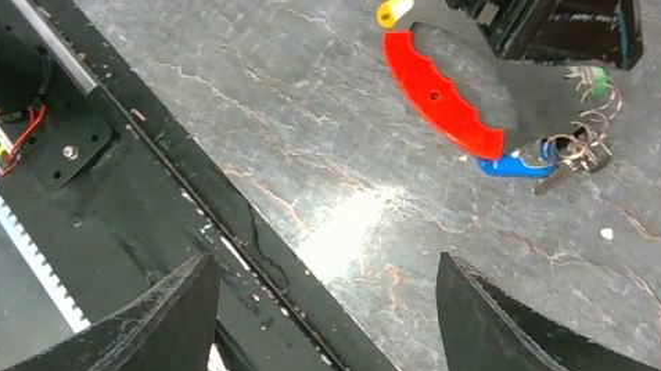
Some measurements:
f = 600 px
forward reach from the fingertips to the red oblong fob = 8.3 inches
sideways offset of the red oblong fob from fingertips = Right: 3.1 inches
